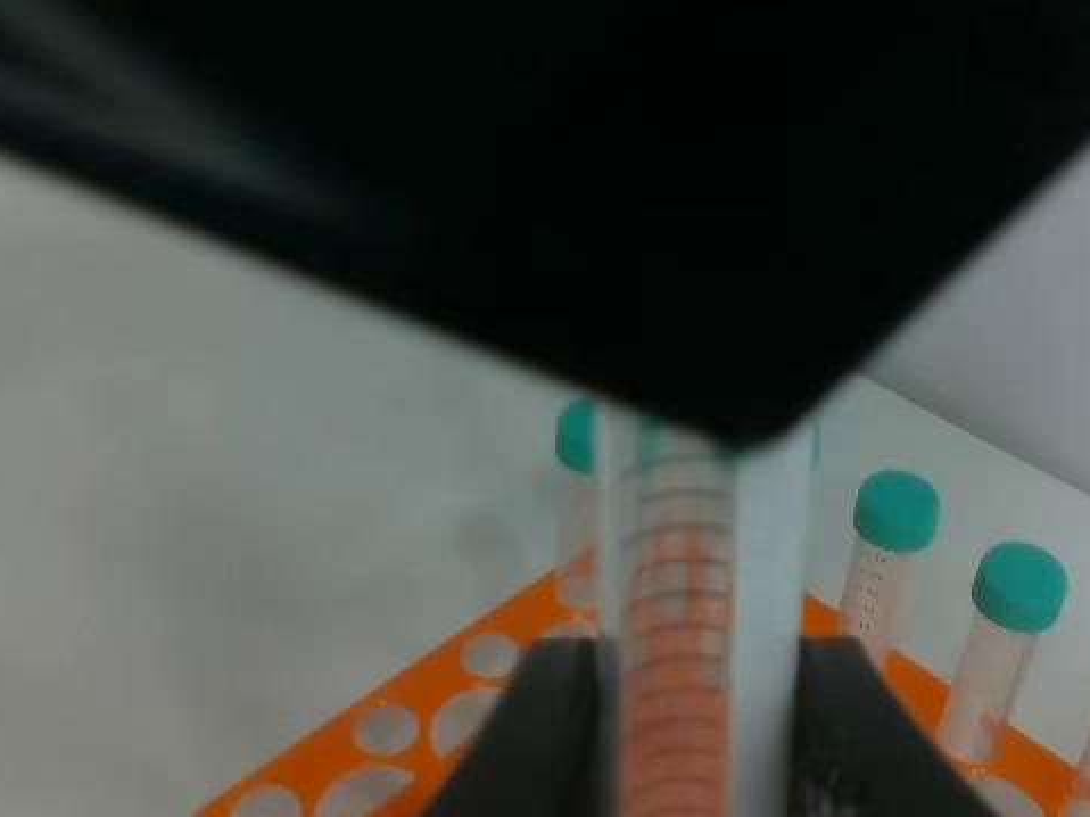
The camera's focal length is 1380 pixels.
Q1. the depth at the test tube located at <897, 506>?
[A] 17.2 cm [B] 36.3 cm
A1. B

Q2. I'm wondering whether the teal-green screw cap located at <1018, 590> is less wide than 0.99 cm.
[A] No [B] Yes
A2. A

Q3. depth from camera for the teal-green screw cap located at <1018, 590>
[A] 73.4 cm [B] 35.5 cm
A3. B

